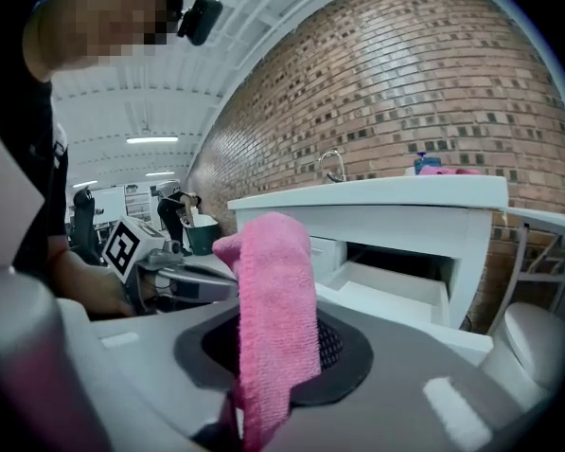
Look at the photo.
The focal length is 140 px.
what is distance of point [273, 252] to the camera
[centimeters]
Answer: 8.1 cm.
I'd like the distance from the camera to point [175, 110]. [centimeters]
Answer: 206.0 cm.
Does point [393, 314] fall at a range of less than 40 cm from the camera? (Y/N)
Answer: Y.
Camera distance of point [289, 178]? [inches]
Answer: 43.7 in.
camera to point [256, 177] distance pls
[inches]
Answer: 57.7 in.
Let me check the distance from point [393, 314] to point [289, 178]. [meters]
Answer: 1.057 m.
